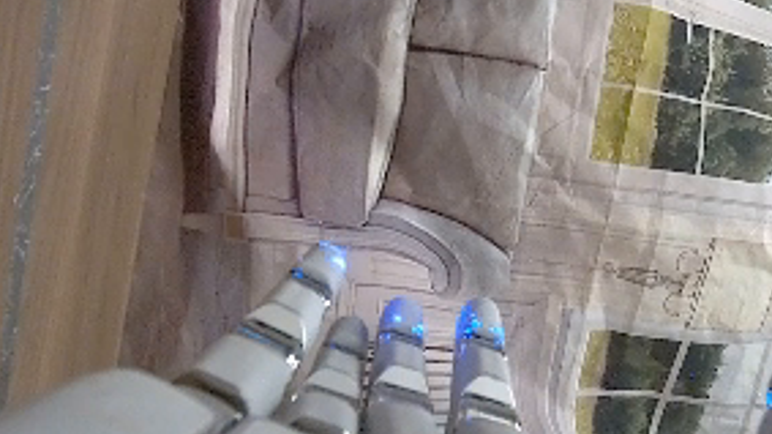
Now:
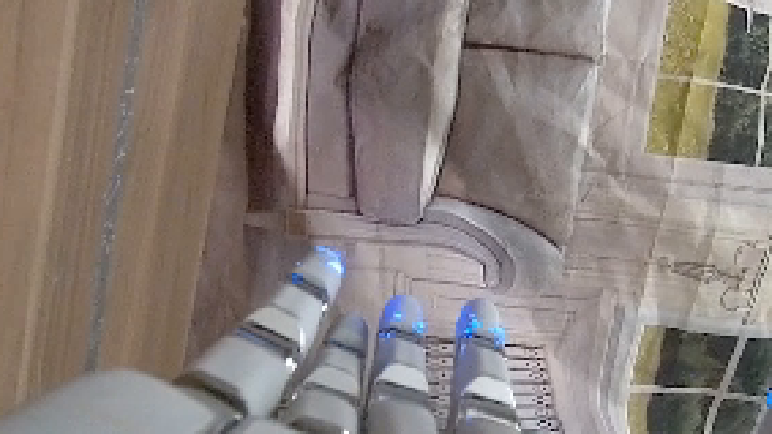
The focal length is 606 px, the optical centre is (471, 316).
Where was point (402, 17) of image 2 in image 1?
[346, 18]
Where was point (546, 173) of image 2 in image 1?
[493, 178]
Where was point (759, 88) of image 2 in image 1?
[700, 98]
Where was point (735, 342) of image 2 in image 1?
[678, 346]
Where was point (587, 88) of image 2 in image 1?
[533, 94]
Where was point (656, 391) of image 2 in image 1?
[602, 394]
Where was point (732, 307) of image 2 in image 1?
[675, 312]
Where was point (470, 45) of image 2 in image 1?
[416, 48]
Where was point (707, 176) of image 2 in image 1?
[651, 183]
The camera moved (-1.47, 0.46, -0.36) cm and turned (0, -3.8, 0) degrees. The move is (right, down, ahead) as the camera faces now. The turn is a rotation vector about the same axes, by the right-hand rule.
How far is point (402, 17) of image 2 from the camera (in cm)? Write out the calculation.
Same point in image 1: (346, 18)
Lens distortion: small, but non-square pixels can throw off triangulation
Depth ≈ 65.1 cm
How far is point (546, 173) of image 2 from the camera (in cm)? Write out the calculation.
Same point in image 1: (493, 178)
Lens distortion: small, but non-square pixels can throw off triangulation
Depth ≈ 67.8 cm
